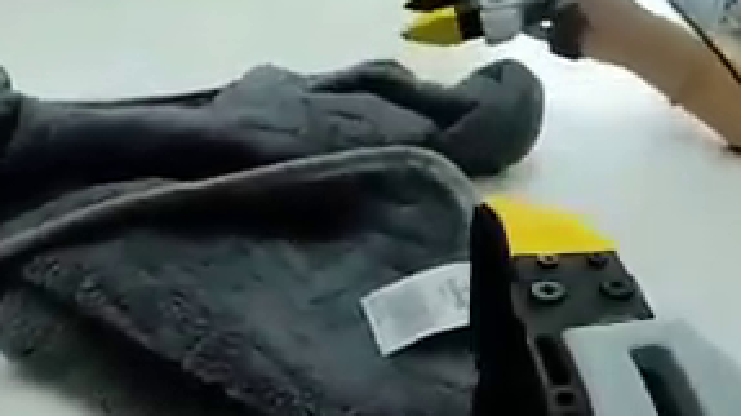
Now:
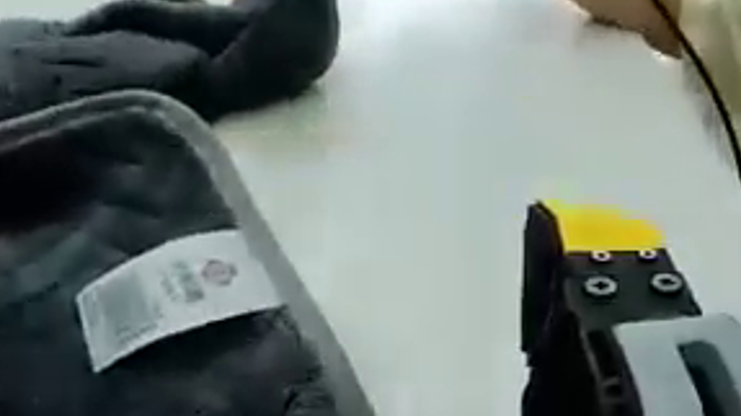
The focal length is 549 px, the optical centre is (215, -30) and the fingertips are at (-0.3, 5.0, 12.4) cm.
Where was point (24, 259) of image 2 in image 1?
[315, 267]
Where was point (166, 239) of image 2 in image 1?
[432, 264]
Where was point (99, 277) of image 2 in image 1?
[383, 287]
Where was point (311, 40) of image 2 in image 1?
[520, 129]
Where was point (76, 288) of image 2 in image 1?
[360, 293]
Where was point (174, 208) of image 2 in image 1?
[438, 241]
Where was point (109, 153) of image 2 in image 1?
[388, 193]
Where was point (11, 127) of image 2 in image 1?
[318, 162]
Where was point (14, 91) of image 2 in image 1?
[305, 132]
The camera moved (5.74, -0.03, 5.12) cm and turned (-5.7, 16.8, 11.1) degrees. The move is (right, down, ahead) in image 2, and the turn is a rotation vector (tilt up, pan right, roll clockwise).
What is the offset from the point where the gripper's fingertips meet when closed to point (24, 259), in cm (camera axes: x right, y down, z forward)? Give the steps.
Same point in image 1: (315, 267)
Lens distortion: too large to triangulate
Depth by eye ~ 13.9 cm
Right of the camera ~ -5.6 cm
Down from the camera ~ 8.5 cm
Offset = (right, down, depth) - fingertips = (-5.6, 8.5, 13.9) - (-0.3, 5.0, 12.4) = (-5.3, 3.5, 1.5) cm
Between the fingers? no
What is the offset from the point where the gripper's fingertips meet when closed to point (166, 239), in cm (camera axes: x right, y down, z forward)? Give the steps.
Same point in image 1: (432, 264)
Lens distortion: too large to triangulate
Depth by eye ~ 14.4 cm
Right of the camera ~ -1.4 cm
Down from the camera ~ 7.7 cm
Offset = (right, down, depth) - fingertips = (-1.4, 7.7, 14.4) - (-0.3, 5.0, 12.4) = (-1.1, 2.7, 2.0) cm
Between the fingers? no
